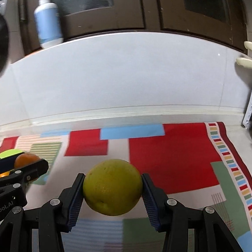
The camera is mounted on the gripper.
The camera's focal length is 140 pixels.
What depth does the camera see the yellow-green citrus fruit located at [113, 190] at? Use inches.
3.4 in
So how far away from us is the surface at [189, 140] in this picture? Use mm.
306 mm
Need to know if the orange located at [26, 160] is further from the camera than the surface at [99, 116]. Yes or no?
no
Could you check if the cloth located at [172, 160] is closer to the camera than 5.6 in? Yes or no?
no
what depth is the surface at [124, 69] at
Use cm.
29.8 cm
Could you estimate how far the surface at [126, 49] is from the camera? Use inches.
10.7 in
